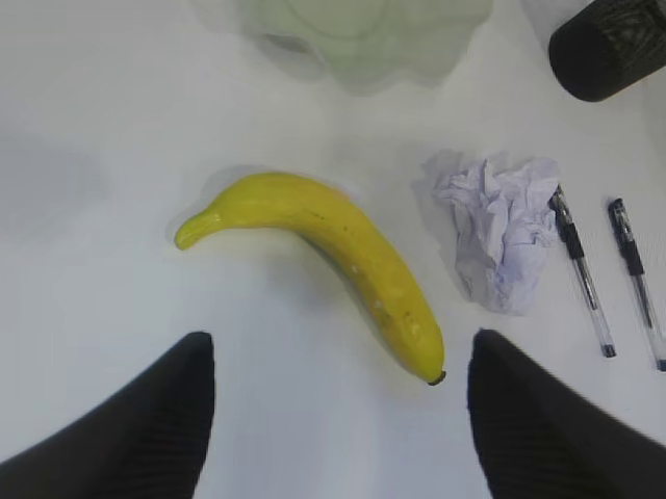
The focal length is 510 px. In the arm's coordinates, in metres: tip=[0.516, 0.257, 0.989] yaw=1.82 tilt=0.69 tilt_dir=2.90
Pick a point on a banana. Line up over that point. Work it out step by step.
Banana: pixel (343, 255)
Where the gripper would land: (211, 358)
Gap right in the picture ≈ 0.073 m
Gap up in the picture ≈ 0.063 m
Picture right, in the arm's axes = (cos(yaw), sin(yaw)) = (cos(1.82), sin(1.82)) = (-0.247, 0.969)
Picture up, in the arm's axes = (-sin(yaw), cos(yaw)) = (-0.969, -0.247)
Move = gap right · picture right + gap up · picture up = 0.073 · (-0.247, 0.969) + 0.063 · (-0.969, -0.247) = (-0.079, 0.055) m
Goal = tip + move = (0.516, 0.257) + (-0.079, 0.055) = (0.437, 0.312) m
Length of the move = √((-0.079)² + 0.055²) = 0.096 m
Already lined up (within 0.02 m)? 0.096 ≥ 0.02, so no
